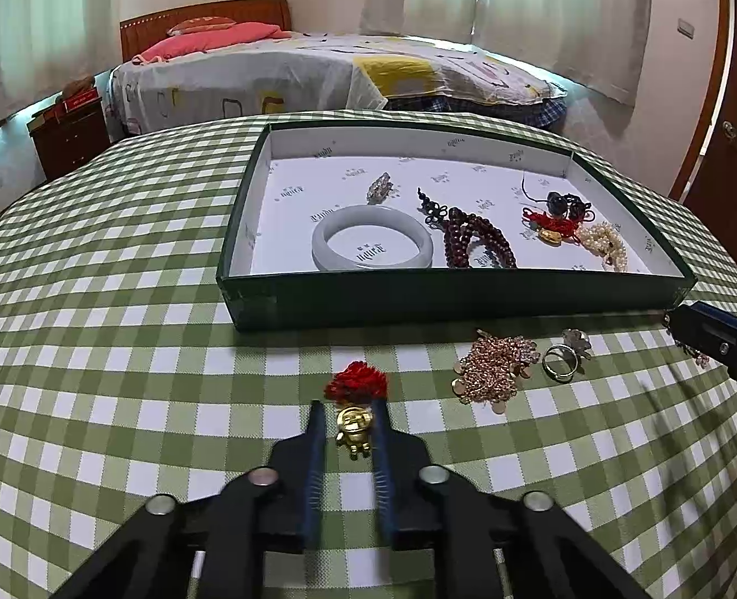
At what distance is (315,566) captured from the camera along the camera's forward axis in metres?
0.087

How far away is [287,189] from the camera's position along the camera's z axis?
9.69 inches

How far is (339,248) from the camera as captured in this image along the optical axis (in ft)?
0.648

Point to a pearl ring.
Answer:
(564, 358)

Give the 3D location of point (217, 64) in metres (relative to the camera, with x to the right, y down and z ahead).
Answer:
(-0.387, -0.640, 0.684)

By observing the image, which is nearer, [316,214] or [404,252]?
[404,252]

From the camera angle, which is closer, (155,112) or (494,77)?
(494,77)

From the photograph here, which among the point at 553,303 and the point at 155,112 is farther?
the point at 155,112

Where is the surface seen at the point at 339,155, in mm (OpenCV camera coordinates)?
(-25, -135, 297)

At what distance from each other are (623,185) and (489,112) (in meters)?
0.600

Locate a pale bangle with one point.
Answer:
(371, 238)

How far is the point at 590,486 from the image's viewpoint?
0.108 meters

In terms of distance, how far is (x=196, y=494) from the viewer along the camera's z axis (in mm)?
98

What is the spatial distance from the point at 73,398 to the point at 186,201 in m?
0.176

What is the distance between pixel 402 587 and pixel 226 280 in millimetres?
131

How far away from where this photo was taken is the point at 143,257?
0.613ft

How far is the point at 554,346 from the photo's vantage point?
15.8 cm

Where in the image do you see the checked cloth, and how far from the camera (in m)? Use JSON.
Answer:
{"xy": [68, 377], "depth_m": 0.121}

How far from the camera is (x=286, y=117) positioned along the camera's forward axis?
1.307 feet

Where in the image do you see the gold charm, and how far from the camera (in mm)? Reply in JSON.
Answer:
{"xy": [355, 430], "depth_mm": 122}

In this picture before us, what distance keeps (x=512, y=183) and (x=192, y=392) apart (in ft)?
1.023
